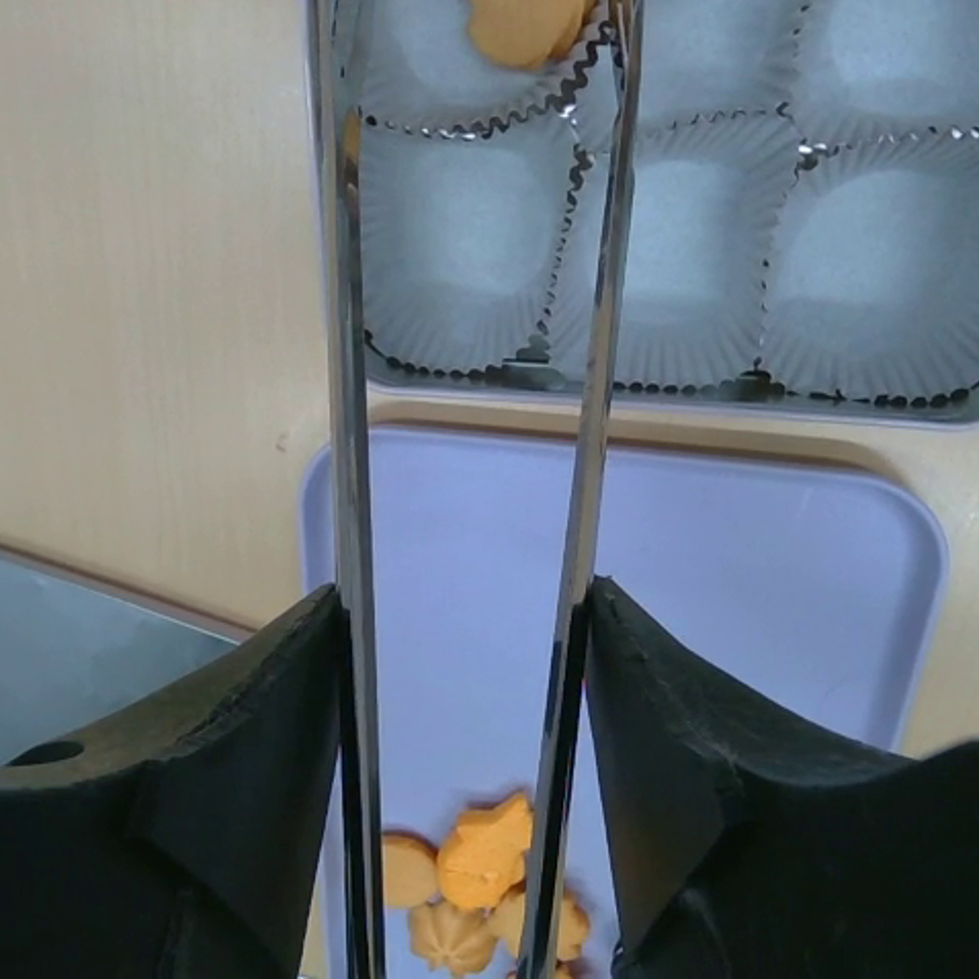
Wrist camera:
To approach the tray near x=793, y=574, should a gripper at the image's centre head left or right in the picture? right
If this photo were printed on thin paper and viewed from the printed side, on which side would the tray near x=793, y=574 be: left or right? right
